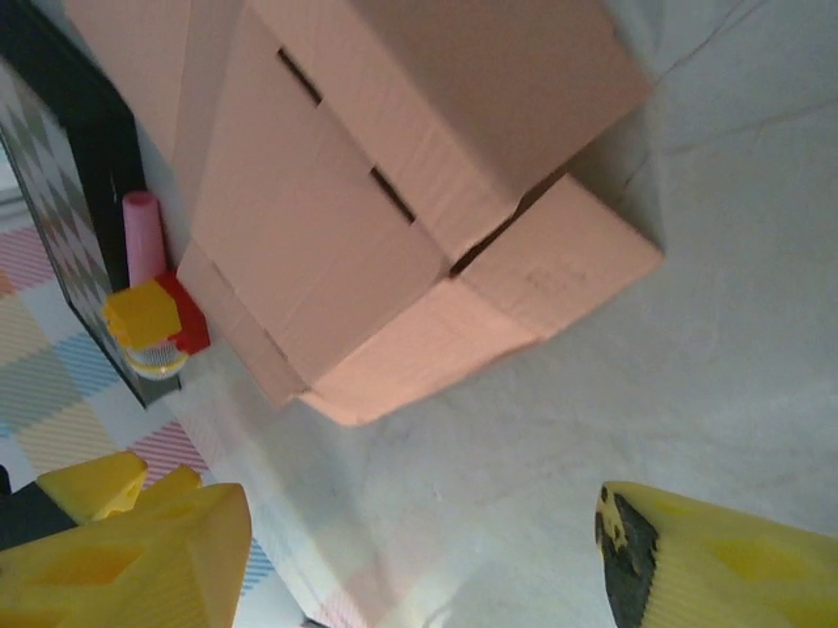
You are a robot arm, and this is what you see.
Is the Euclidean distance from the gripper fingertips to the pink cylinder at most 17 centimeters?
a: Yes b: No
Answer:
b
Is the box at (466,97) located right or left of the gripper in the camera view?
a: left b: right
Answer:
b
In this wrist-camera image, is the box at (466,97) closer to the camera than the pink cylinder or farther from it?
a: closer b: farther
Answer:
a
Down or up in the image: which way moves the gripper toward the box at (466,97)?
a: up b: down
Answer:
a
